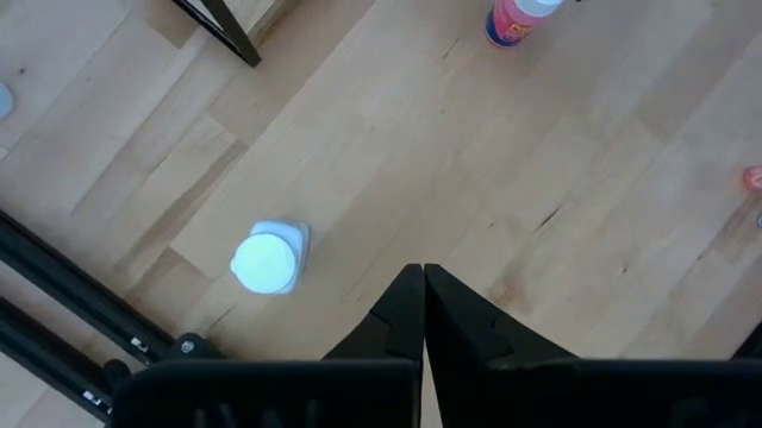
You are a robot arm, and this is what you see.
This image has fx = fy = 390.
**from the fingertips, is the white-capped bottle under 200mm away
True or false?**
True.

